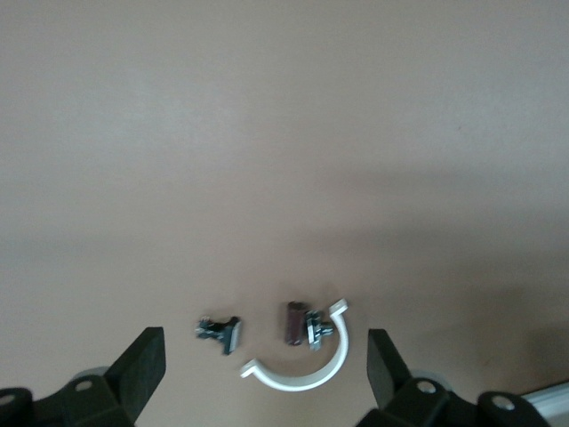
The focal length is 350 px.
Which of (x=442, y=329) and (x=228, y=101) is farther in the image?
(x=442, y=329)

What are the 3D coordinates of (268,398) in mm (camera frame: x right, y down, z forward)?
(-31, 302, 573)

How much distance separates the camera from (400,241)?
522 millimetres

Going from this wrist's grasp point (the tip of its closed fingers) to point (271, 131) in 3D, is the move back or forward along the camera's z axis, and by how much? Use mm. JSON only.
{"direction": "forward", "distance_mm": 323}

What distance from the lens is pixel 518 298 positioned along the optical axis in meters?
0.543

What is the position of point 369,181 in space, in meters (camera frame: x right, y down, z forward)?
(0.120, -0.053, 0.503)

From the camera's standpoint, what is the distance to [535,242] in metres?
0.525

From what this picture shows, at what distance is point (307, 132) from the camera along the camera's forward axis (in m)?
0.488

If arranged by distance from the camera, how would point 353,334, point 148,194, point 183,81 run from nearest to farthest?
point 183,81, point 148,194, point 353,334

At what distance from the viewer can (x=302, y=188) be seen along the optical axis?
1.654 ft

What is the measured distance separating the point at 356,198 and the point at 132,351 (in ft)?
1.386

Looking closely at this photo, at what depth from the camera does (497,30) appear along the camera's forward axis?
1.523 ft

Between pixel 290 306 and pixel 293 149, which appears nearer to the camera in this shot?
pixel 293 149

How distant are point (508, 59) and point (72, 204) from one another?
654 millimetres

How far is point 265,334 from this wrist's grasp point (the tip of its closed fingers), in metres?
0.406

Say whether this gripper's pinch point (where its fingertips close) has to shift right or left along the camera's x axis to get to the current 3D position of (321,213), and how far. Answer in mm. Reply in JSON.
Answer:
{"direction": "right", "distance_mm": 61}

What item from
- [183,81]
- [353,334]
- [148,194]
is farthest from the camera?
[353,334]

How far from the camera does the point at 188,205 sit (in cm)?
50.7

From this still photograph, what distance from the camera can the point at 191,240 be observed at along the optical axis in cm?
51.8

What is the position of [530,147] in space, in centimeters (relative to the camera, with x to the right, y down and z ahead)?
(35.3, -10.2, 49.6)

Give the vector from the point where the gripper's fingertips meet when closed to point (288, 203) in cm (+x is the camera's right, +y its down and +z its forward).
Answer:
(1.2, -8.3, 34.4)

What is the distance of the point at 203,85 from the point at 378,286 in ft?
1.285

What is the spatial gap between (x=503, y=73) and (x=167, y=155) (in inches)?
19.12

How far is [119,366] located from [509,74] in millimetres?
571

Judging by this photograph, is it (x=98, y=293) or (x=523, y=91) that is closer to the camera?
(x=523, y=91)

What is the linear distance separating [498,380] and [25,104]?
0.843 metres

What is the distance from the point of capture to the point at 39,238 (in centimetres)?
51.4
